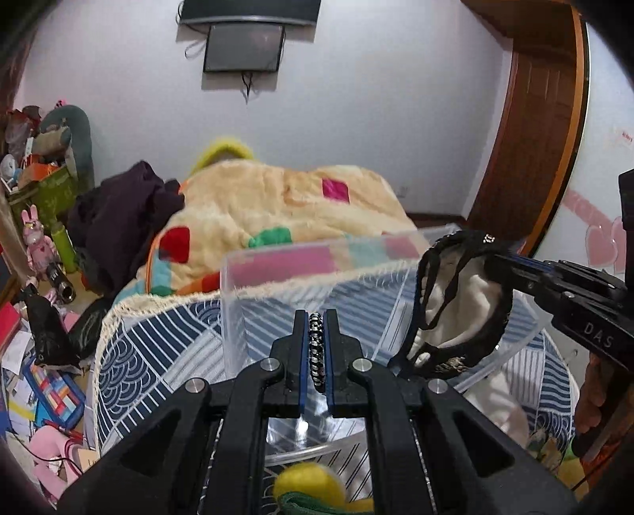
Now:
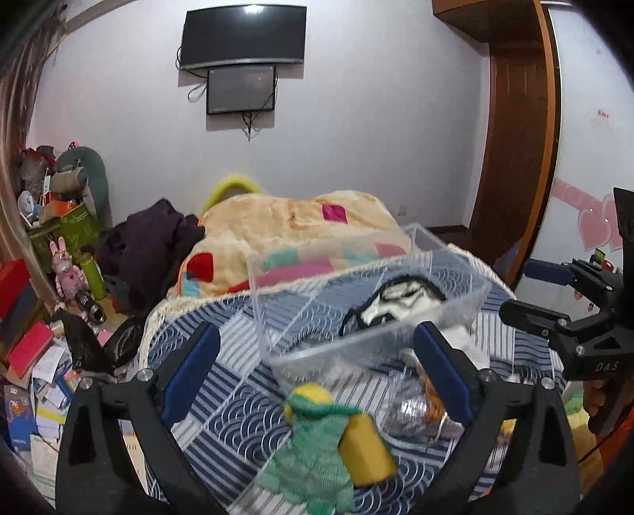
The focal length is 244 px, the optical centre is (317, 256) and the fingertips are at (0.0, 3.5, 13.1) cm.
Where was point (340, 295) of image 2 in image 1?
[350, 313]
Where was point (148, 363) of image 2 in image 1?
[99, 387]
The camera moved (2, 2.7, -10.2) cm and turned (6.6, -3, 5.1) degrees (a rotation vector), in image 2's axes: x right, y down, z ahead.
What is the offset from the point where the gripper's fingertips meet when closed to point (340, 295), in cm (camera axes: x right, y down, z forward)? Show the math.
In image 1: (350, 313)
Lens distortion: small
With the camera's turn undone = (350, 313) rotated by (-6.6, 3, -5.1) degrees = (371, 340)
Parallax in y = 340 - 295 = 45 px
Pixels from centre = 340 - 256 = 84 px
Depth = (focal length · move down - pixels from centre · move ahead) / parallax = (244 · 2.7 - 84 · (-10.2)) / 45 = (658.8 - (-856.8)) / 45 = 1515.6 / 45 = 33.7 cm
Right of the camera = (x - centre x) · depth / focal length = (340 - 317) · 33.7 / 244 = 3.2 cm
Down from the camera = (y - centre y) · depth / focal length = (295 - 256) · 33.7 / 244 = 5.4 cm
Offset = (right, down, depth) - fingertips = (3.2, 5.4, 33.7) - (0.0, 3.5, 13.1) = (3.2, 1.9, 20.6) cm
Between the fingers? no
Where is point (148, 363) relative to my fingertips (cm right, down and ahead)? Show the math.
In image 1: (99, 387)
Lens distortion: too large to triangulate
Depth ≈ 24.0 cm
Right of the camera ≈ -22.2 cm
Down from the camera ≈ 14.1 cm
Offset = (right, down, depth) - fingertips = (-22.2, 14.1, 24.0) - (0.0, 3.5, 13.1) = (-22.2, 10.6, 10.9) cm
Between the fingers? no
